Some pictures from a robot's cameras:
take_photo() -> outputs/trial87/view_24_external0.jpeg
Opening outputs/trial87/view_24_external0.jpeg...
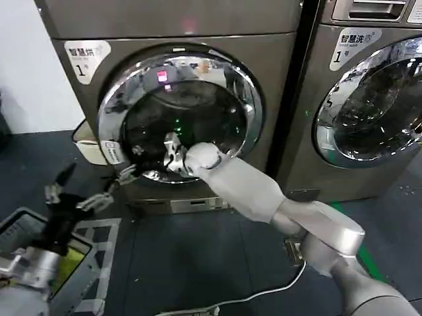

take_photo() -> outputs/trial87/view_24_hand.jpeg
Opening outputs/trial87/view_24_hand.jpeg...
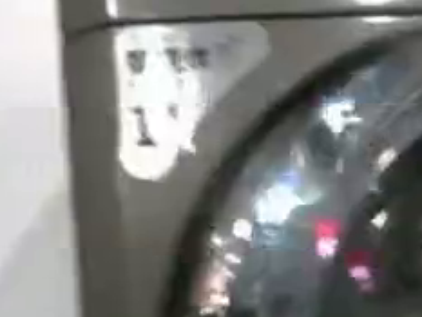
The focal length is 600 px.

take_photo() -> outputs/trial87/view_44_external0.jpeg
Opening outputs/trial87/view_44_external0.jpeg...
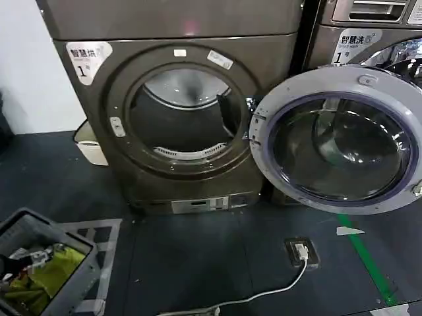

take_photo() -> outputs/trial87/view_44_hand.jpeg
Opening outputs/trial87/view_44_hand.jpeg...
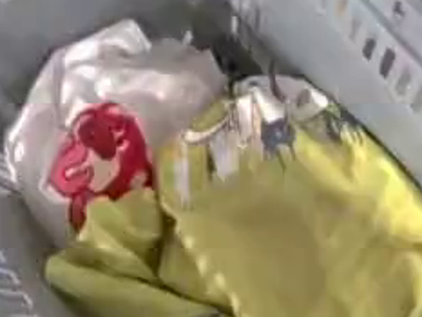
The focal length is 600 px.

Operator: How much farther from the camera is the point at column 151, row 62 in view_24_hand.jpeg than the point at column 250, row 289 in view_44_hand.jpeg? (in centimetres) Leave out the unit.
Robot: 8.6
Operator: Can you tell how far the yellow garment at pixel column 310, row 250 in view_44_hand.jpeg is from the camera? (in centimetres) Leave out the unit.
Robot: 43.4
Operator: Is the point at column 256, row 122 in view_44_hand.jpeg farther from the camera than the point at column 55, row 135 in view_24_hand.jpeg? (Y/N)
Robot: N.
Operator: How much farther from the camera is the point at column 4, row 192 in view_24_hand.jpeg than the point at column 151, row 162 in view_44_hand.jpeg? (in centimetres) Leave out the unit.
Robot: 77.6
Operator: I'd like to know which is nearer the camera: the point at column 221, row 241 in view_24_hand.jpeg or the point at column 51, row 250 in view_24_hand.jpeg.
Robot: point at column 221, row 241 in view_24_hand.jpeg
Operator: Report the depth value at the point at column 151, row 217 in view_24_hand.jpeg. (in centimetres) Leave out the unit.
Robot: 48.8
